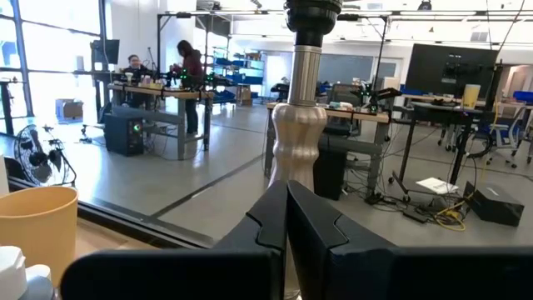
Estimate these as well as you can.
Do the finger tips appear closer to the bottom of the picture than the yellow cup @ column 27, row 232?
no

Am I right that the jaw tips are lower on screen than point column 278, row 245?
no

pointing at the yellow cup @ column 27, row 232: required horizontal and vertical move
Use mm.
270 left / 134 down

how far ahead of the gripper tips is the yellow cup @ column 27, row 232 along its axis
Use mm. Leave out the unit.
144

